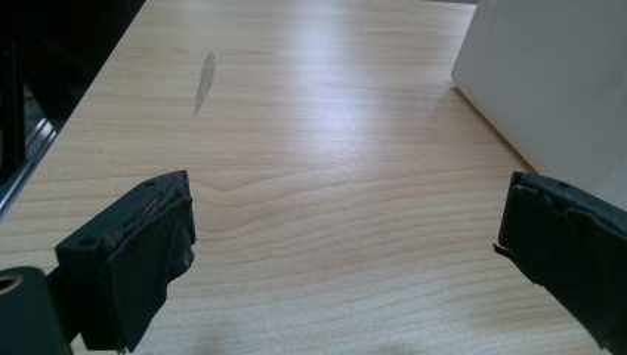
> The spot at pixel column 306, row 56 vs the white tub wall at column 546, row 82: is the first one nearer the camera? Reply YES or NO.
NO.
> Estimate the distance between the camera and the spot at pixel column 503, row 104. (in metres)
0.213
> What depth does the camera see the spot at pixel column 274, row 150 at? (in metres)
0.187
> Which one is more in the foreground, the spot at pixel column 491, row 119 or the spot at pixel column 61, row 216?
spot at pixel column 61, row 216
> Where along the depth axis is the spot at pixel column 108, row 157, counting from the camera? (in metres)
0.168
> What's the 3D distance the white tub wall at column 546, row 82 to the spot at pixel column 108, row 157? (in metres)
0.245
